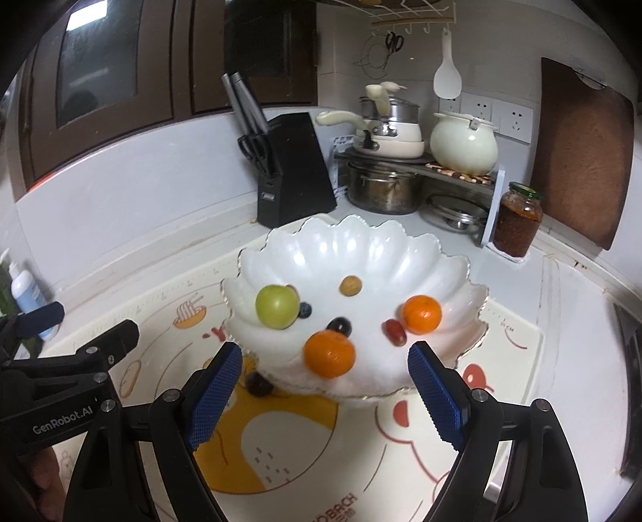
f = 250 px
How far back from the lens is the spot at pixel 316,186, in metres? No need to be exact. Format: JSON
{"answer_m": 0.49}
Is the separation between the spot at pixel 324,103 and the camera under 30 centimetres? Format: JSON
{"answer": false}
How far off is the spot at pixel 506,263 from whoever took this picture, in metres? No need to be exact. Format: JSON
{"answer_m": 0.40}
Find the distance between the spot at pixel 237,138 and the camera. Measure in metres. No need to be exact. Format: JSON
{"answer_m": 0.44}
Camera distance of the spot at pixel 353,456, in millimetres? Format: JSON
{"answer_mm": 167}
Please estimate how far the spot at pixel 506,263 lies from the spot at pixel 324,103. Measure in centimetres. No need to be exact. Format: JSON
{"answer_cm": 62}
